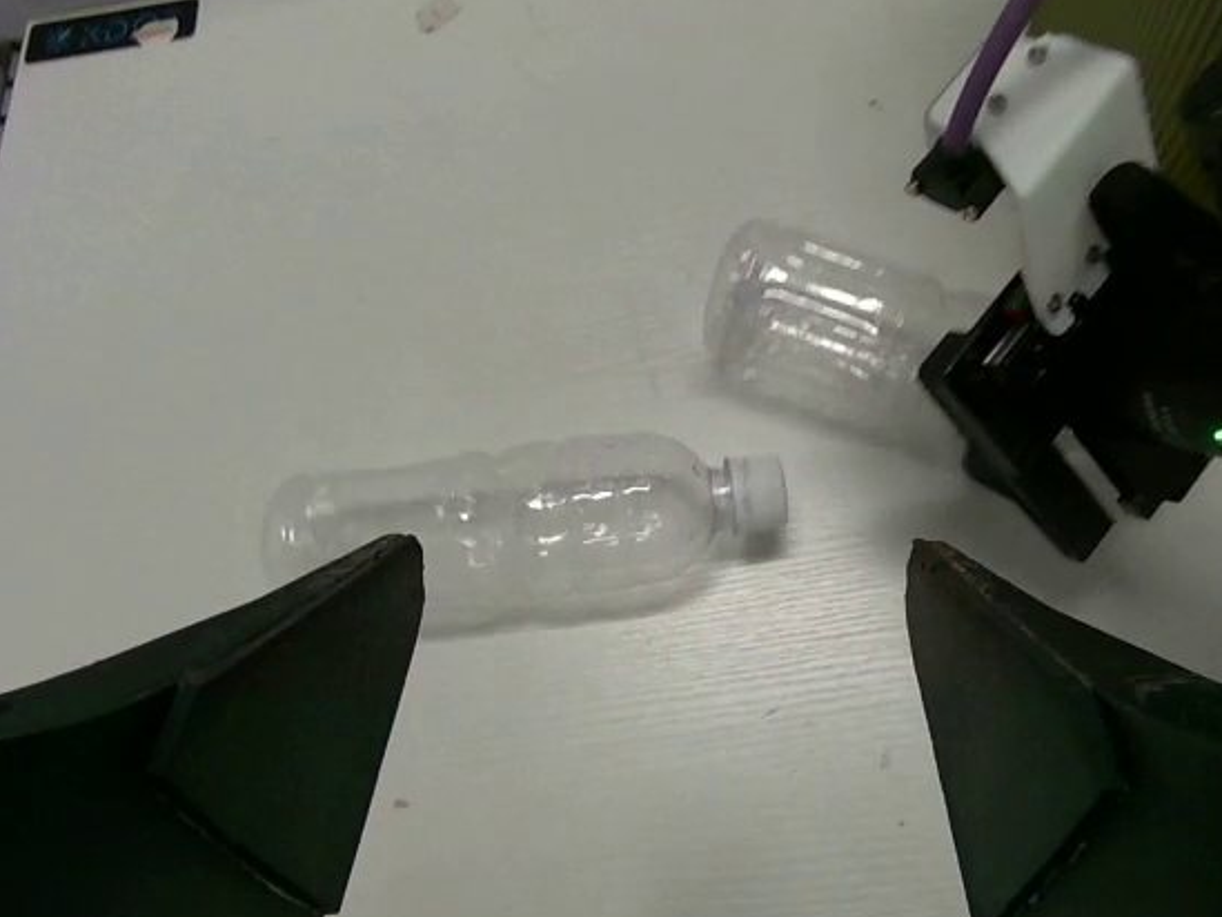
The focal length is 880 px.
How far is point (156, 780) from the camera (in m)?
0.08
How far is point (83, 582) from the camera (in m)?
0.41
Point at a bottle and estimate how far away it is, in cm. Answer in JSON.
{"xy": [557, 530], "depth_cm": 39.6}
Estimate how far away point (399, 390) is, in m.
0.43
